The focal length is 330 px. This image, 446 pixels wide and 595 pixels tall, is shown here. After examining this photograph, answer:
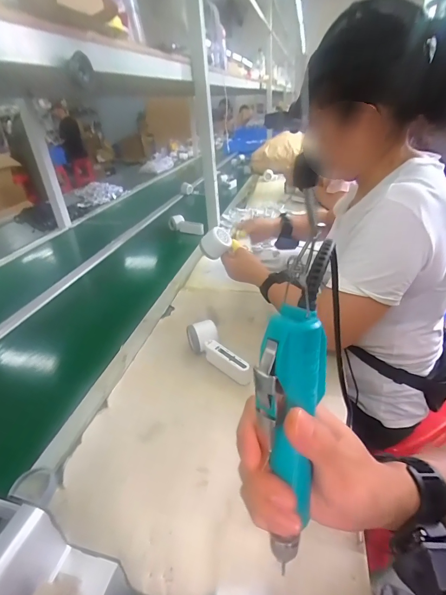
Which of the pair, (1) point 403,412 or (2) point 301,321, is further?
(1) point 403,412

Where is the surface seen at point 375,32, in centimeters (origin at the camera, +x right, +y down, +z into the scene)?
(23.2, -40.1, 49.5)

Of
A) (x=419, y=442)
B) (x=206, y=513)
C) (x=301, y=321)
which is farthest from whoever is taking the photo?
(x=419, y=442)

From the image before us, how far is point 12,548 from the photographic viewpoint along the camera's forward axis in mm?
258

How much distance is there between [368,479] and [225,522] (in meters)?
0.24

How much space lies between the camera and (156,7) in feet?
3.21

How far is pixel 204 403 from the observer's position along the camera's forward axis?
1.748ft

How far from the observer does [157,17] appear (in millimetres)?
999

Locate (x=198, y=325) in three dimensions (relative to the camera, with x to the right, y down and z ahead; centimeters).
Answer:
(-4.8, 5.4, 63.4)

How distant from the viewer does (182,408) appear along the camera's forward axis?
521 millimetres

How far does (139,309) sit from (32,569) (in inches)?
63.93

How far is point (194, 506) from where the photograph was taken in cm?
40.7

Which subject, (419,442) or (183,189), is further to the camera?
(183,189)

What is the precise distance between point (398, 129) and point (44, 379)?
1.84 m

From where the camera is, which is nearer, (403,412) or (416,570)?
(416,570)

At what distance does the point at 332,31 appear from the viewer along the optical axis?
537 mm

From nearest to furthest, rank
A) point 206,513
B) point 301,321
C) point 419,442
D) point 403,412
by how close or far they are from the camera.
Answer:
point 301,321 → point 206,513 → point 403,412 → point 419,442

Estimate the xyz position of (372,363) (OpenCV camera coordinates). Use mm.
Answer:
(307, 135, 672)

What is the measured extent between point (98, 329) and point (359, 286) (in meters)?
1.57

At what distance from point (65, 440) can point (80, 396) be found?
1.51m

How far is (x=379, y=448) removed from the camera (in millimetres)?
812

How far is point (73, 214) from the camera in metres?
1.51

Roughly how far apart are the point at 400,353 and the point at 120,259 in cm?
137.4
